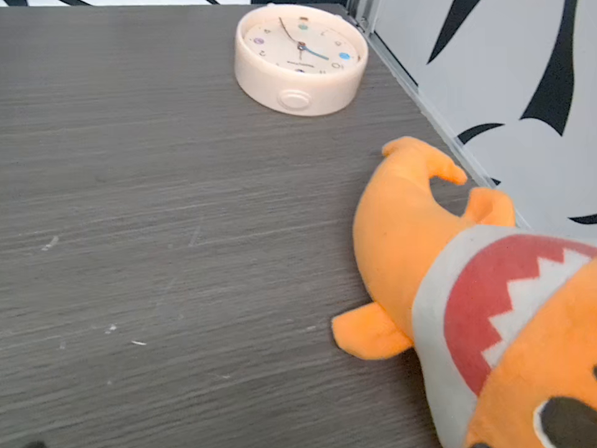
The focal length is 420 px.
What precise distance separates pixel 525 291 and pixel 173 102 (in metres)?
0.296

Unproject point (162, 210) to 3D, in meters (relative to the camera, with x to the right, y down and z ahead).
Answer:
(-0.093, -0.009, 0.277)

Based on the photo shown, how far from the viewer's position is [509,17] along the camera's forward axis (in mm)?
373

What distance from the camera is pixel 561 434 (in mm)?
148

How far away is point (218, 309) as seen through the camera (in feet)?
0.785

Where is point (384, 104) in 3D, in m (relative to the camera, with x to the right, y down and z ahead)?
(0.079, -0.106, 0.398)

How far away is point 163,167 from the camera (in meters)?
0.302

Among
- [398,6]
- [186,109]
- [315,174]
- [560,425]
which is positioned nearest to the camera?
[560,425]

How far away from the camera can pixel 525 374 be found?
6.14 inches

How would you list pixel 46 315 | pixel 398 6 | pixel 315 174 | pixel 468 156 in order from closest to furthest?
pixel 46 315 → pixel 315 174 → pixel 468 156 → pixel 398 6

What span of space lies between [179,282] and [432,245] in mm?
143

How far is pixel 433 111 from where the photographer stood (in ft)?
1.561

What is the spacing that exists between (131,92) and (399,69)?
1.014ft

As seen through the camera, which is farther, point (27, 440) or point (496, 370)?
point (27, 440)

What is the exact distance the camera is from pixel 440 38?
1.485ft

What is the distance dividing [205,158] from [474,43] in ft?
0.932

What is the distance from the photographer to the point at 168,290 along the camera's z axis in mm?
241

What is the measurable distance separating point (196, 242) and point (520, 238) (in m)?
0.180

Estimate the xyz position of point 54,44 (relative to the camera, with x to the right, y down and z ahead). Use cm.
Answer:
(-23.5, -16.2, 38.6)

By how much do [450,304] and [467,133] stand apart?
29.8cm

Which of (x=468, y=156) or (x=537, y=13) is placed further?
(x=468, y=156)

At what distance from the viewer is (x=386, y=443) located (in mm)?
210

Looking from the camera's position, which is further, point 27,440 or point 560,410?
point 27,440
